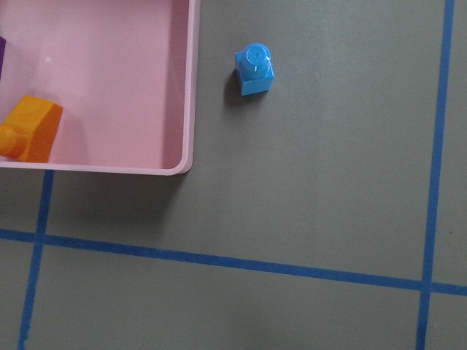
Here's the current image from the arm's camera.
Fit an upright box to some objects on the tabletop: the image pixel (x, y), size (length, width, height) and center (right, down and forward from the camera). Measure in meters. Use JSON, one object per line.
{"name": "blue plastic block", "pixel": [254, 68], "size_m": [0.034, 0.031, 0.055], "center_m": [0.020, -0.099, 0.327]}

